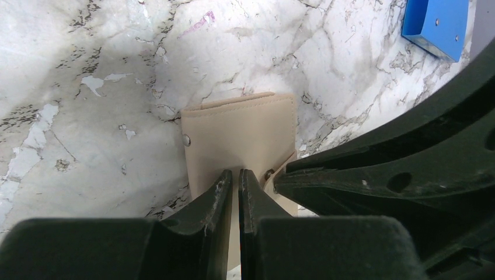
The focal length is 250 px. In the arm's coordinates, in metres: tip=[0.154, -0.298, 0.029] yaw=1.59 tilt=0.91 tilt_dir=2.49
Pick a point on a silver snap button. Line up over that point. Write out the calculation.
Silver snap button: at (186, 140)
Spot straight below the gripper: (220, 167)
Gap right in the picture ≈ -0.028 m
Gap up in the picture ≈ 0.024 m
Picture right, in the arm's axes = (cos(yaw), sin(yaw)) = (cos(1.59), sin(1.59)) = (-0.019, 1.000)
Picture up, in the arm's axes = (-sin(yaw), cos(yaw)) = (-1.000, -0.019)
Move = gap right * picture right + gap up * picture up = -0.028 * (-0.019, 1.000) + 0.024 * (-1.000, -0.019) = (-0.023, -0.028) m
New position = tip + move = (0.154, -0.298) + (-0.023, -0.028) = (0.131, -0.326) m
Distance to move = sqrt((-0.023)^2 + (-0.028)^2) = 0.036 m
Lined up already (within 0.02 m)? 0.036 >= 0.02, so no
